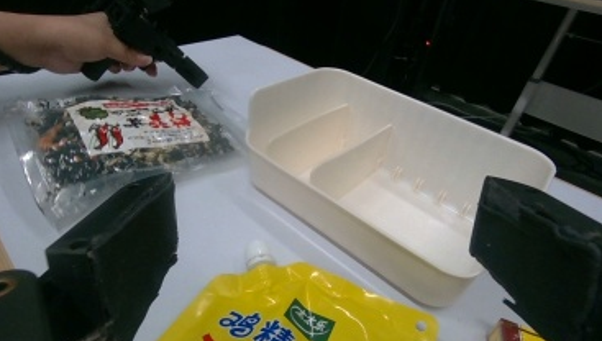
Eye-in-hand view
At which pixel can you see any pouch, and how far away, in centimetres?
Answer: [294, 328], 22 cm
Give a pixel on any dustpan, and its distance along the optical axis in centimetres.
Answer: No dustpan in view, so I can't say.
